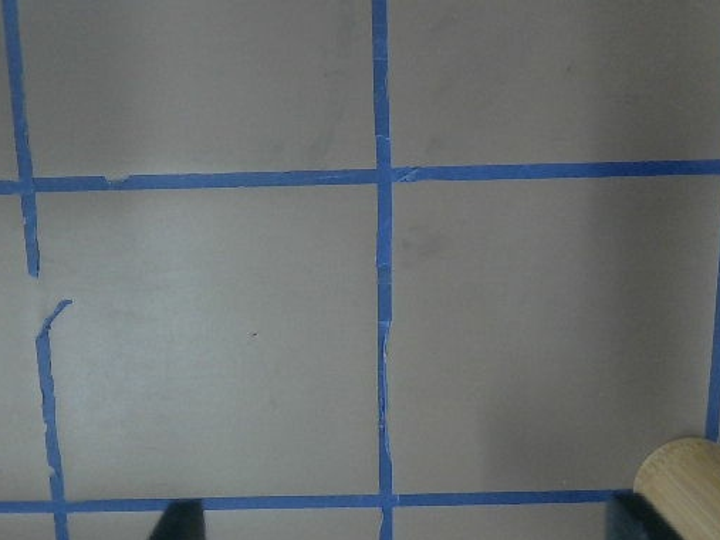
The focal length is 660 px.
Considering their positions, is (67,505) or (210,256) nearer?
(210,256)

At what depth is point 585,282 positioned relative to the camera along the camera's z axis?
462mm

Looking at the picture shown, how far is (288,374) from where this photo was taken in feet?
1.55

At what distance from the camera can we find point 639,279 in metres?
0.46

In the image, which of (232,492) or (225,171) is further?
(232,492)

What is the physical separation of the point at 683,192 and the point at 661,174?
0.02m

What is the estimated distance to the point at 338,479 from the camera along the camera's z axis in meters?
0.49

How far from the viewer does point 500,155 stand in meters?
0.45

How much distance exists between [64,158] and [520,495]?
402mm

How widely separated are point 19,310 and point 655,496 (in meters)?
0.46

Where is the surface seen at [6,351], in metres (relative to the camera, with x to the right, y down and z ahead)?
(-0.253, 0.058, 0.469)

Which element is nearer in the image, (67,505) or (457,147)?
(457,147)

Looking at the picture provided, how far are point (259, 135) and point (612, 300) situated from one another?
0.884 ft

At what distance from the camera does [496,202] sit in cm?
45.2

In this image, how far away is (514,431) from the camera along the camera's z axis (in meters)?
0.48

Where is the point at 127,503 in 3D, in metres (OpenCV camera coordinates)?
(-0.173, 0.174, 0.489)

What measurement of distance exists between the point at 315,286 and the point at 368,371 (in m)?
0.07

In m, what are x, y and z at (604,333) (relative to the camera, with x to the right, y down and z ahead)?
(0.172, 0.045, 0.468)

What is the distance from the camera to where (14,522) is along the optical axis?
492mm

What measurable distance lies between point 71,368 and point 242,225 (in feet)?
0.53

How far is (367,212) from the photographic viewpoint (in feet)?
1.49
